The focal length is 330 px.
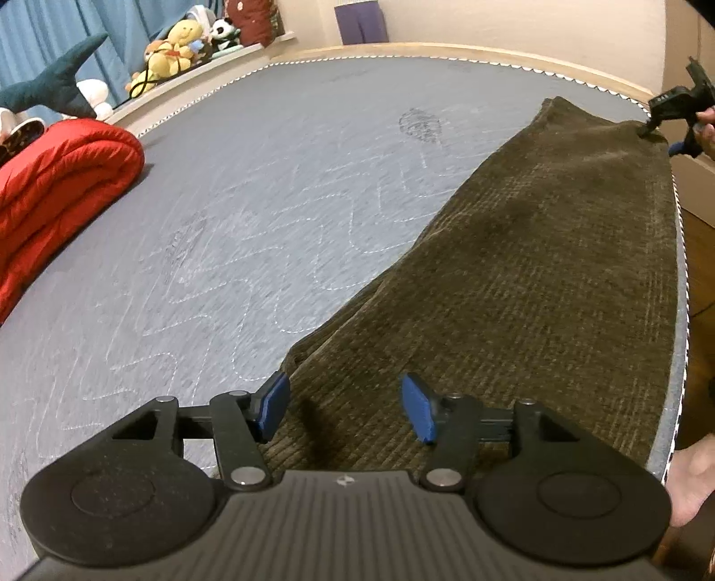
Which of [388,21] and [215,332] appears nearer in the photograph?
[215,332]

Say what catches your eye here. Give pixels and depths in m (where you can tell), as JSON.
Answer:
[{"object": "grey quilted mattress", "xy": [250, 215], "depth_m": 0.416}, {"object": "folded red blanket", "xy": [58, 179]}]

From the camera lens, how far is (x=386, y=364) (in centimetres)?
19.0

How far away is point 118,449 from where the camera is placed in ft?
0.197

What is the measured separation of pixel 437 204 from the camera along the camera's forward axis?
13.77 inches

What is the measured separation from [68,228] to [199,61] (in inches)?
42.85

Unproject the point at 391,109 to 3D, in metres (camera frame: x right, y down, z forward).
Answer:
(0.084, -0.370, 0.571)

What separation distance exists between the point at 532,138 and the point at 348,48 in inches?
39.75

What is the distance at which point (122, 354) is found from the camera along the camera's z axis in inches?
12.02

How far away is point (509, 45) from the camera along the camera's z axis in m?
0.921

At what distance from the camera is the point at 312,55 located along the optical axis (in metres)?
1.118

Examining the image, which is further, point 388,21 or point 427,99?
point 388,21

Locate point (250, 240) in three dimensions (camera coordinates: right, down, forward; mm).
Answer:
(-115, -70, 379)

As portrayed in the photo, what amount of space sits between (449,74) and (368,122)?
378 mm

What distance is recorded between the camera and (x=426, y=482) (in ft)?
0.201

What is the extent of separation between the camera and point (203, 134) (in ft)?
2.420

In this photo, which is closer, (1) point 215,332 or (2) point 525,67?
(1) point 215,332

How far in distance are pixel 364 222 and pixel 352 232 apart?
0.065 ft
